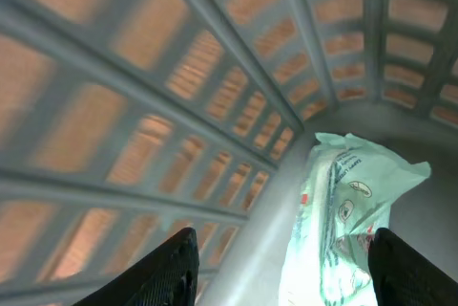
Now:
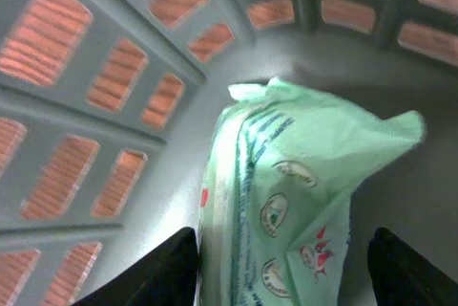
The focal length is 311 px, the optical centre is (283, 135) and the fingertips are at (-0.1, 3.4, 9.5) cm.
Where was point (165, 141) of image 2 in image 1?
[278, 167]
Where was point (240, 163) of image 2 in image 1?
[331, 180]
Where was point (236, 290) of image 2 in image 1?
[324, 250]
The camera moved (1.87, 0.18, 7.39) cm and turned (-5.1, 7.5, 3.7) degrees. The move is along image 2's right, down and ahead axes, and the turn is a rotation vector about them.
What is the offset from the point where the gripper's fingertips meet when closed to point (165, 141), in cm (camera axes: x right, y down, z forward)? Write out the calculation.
Same point in image 1: (278, 167)
Lens distortion: small
Corrected for the turn = (278, 167) rotated by (5.1, -7.5, -3.7) degrees = (238, 141)
Parallax in x = 238 − 165 = 73 px
Pixels from centre = 238 − 283 = -45 px
Depth = (focal length × move right − pixels from centre × move ahead) / parallax = (311 × 1.87 − (-45) × 7.39) / 73 = (581.57 − (-332.55)) / 73 = 914.12 / 73 = 12.5 cm
Right of the camera = (x − centre x) × depth / focal length = (165 − 283) × 12.5 / 311 = -4.7 cm
Down from the camera = (y − centre y) × depth / focal length = (141 − 135) × 12.5 / 311 = 0.2 cm
From the fingertips = (right, down, depth) − fingertips = (-4.7, 0.2, 12.5) − (-0.1, 3.4, 9.5) = (-4.6, -3.2, 3.0) cm
Between the fingers? no
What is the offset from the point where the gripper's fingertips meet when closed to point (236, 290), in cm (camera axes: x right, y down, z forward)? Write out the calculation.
Same point in image 1: (324, 250)
Lens distortion: small
Corrected for the turn = (324, 250) rotated by (5.1, -7.5, -3.7) degrees = (289, 217)
Parallax in y = 217 − 290 = -73 px
Pixels from centre = 217 − 135 = 82 px
Depth = (focal length × move down − pixels from centre × move ahead) / parallax = (311 × 0.18 − 82 × 7.39) / (-73) = (55.98 − 605.98) / (-73) = -550 / (-73) = 7.5 cm
Right of the camera = (x − centre x) × depth / focal length = (236 − 283) × 7.5 / 311 = -1.1 cm
Down from the camera = (y − centre y) × depth / focal length = (290 − 135) × 7.5 / 311 = 3.7 cm
From the fingertips = (right, down, depth) − fingertips = (-1.1, 3.7, 7.5) − (-0.1, 3.4, 9.5) = (-1.0, 0.3, -2.0) cm
Between the fingers? yes
